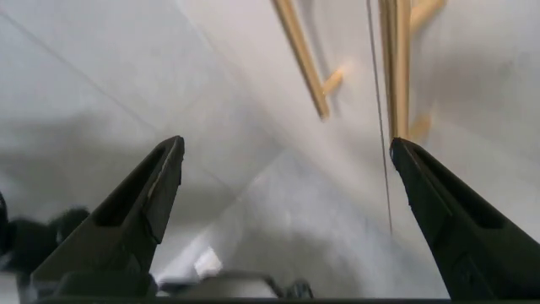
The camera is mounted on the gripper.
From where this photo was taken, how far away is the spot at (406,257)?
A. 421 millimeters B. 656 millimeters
B.
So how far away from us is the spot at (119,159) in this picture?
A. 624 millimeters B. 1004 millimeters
A.
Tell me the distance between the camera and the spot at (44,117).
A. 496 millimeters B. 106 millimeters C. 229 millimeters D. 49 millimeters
A.
